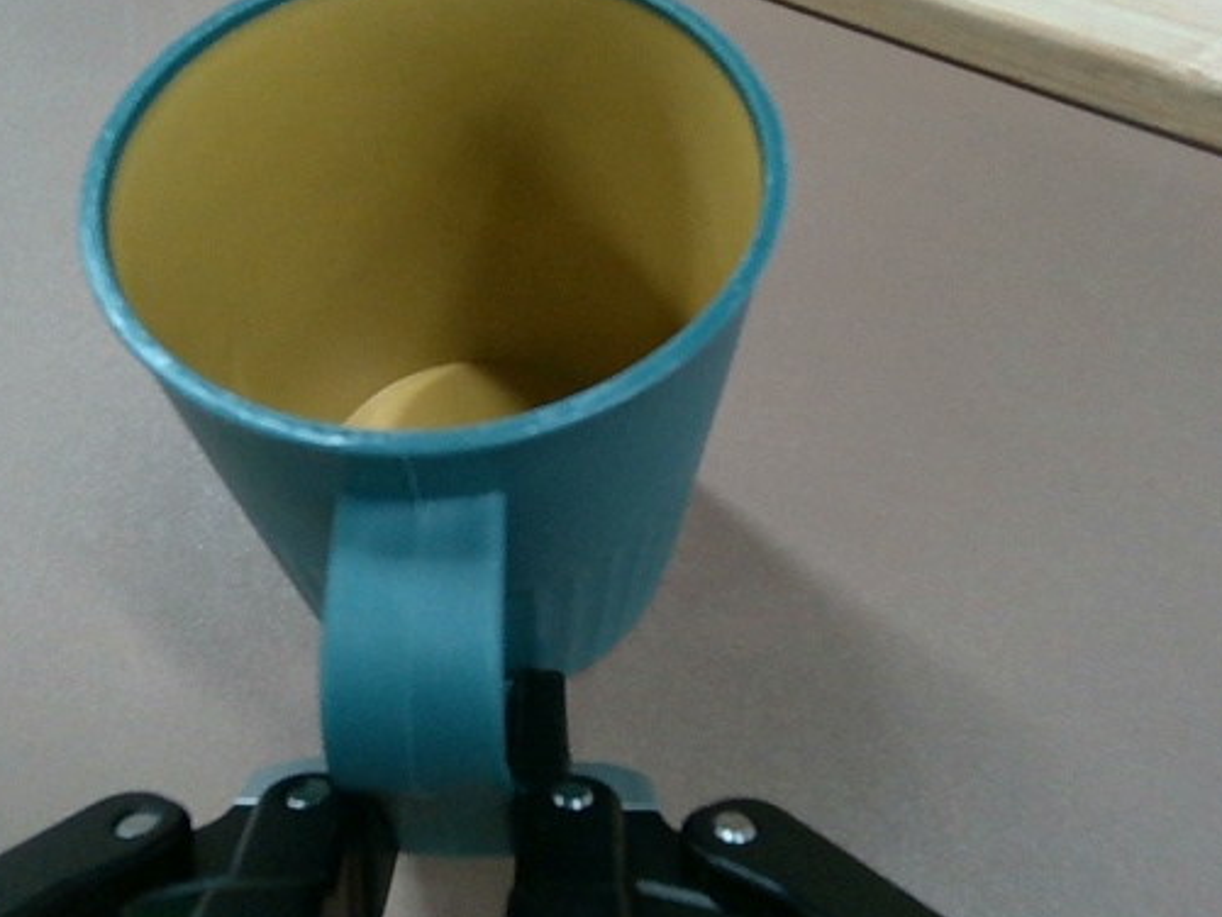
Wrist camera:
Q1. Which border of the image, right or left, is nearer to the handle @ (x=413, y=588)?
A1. Left

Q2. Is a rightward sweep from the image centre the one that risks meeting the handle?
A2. No

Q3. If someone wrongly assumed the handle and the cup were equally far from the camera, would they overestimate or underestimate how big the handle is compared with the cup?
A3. Overestimate

